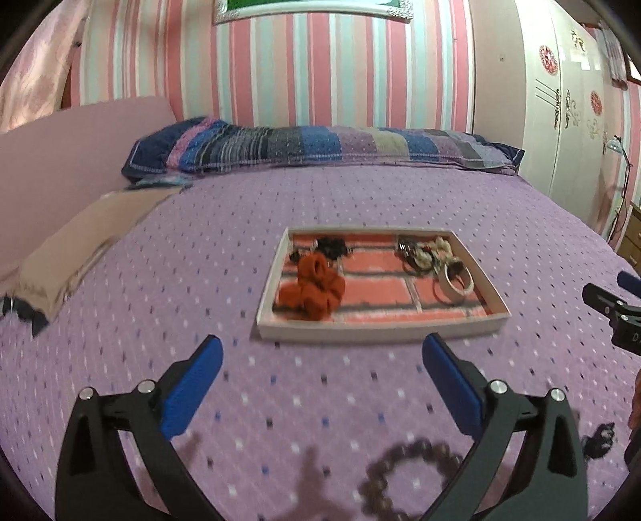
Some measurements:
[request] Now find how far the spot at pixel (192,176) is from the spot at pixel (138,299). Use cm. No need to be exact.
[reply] Approx. 85 cm.
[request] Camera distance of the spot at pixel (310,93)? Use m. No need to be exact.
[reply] Approx. 1.38 m.
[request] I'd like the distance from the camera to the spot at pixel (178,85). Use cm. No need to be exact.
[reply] Approx. 123 cm.
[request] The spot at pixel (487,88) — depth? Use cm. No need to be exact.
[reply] Approx. 114 cm.
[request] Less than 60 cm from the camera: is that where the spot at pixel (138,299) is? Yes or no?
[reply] Yes.
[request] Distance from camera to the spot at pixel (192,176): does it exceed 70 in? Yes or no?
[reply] No.
